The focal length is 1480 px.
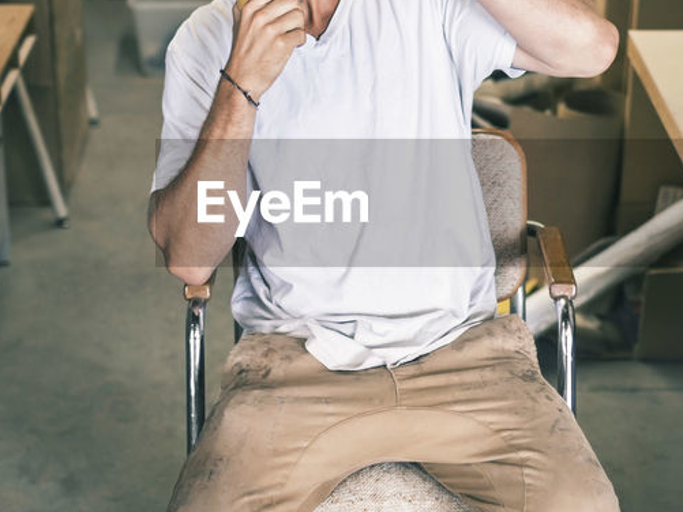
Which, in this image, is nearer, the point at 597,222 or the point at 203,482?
the point at 203,482

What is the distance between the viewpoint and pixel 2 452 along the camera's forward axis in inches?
117

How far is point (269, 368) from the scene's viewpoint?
2.05 m

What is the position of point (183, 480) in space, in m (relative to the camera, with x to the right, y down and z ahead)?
(-0.20, 0.29, 1.93)

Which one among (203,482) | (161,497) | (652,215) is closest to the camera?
(203,482)

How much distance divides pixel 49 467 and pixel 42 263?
931 mm

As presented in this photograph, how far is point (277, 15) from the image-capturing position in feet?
6.16

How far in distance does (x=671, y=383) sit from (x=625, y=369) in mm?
107

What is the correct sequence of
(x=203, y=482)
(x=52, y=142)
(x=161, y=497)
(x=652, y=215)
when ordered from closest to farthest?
(x=203, y=482) → (x=161, y=497) → (x=652, y=215) → (x=52, y=142)

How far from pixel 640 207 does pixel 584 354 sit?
1.29 ft

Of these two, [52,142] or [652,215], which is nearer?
[652,215]

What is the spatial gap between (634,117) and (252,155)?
1.54 m

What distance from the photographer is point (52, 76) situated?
155 inches

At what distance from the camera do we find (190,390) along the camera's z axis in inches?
80.0

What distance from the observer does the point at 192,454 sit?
198cm

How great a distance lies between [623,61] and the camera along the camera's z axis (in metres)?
3.71

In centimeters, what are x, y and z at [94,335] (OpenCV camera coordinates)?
(-56, 18, 341)

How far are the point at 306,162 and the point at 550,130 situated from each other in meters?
1.49

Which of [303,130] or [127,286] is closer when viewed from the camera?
[303,130]

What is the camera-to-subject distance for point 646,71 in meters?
2.77

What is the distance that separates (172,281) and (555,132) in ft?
3.26

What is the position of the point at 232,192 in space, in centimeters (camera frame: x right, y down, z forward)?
(-14, -8, 198)

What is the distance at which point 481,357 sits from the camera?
2069 mm
